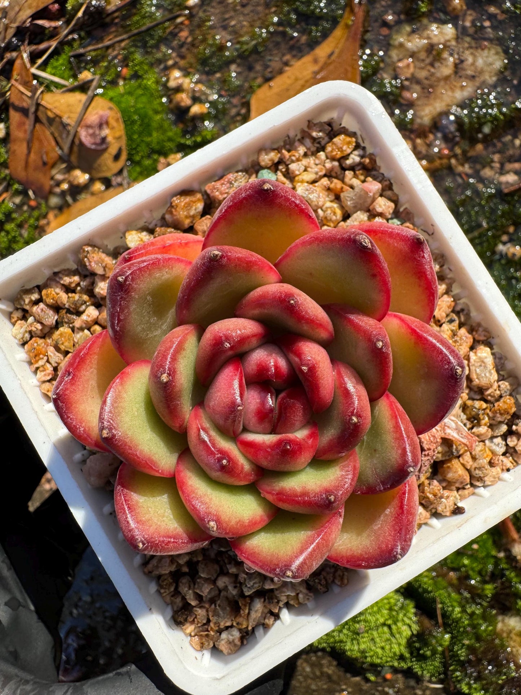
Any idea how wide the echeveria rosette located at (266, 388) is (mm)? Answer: 68 millimetres or so.
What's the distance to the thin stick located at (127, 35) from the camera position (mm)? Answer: That's 222 millimetres.
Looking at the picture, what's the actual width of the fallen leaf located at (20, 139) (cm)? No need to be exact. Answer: I'd estimate 1 centimetre.
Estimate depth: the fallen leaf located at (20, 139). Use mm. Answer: Approximately 216 millimetres.
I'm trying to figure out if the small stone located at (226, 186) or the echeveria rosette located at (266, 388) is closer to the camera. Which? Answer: The echeveria rosette.
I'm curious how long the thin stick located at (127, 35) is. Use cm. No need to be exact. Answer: around 3 centimetres
